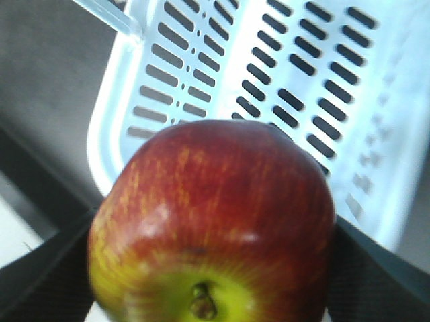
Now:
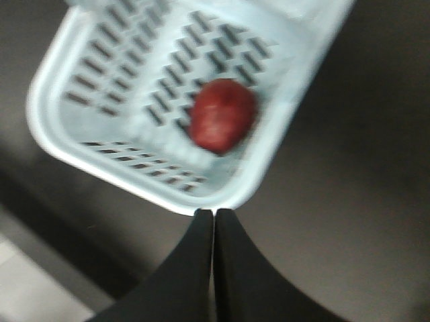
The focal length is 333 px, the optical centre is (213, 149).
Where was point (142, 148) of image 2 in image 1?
hidden
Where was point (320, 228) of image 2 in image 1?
out of view
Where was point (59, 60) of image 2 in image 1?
[114, 94]
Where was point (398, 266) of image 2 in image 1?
out of view
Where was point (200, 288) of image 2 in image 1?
on the gripper
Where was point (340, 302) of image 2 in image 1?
out of view
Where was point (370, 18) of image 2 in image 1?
out of view
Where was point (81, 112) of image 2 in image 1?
hidden
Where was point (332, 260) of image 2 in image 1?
out of view
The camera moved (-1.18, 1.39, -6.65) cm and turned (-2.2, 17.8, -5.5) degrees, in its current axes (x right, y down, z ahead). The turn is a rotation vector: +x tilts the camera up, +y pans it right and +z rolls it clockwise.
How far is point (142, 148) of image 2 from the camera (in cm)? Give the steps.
Same point in image 1: hidden, so can't triangulate
Estimated depth ~ 37.4 cm
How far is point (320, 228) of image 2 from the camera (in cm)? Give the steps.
Same point in image 1: out of view, so can't triangulate
Estimated depth ~ 39.5 cm
